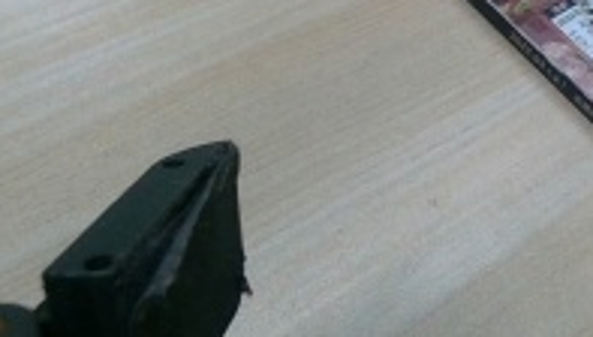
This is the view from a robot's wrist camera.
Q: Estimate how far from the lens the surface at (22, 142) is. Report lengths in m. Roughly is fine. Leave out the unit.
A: 0.16
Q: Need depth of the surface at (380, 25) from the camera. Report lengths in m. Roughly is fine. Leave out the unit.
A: 0.17
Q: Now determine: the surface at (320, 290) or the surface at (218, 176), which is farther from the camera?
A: surface at (320, 290)
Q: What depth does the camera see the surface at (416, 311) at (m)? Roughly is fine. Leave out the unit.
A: 0.13
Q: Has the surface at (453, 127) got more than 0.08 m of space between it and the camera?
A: yep
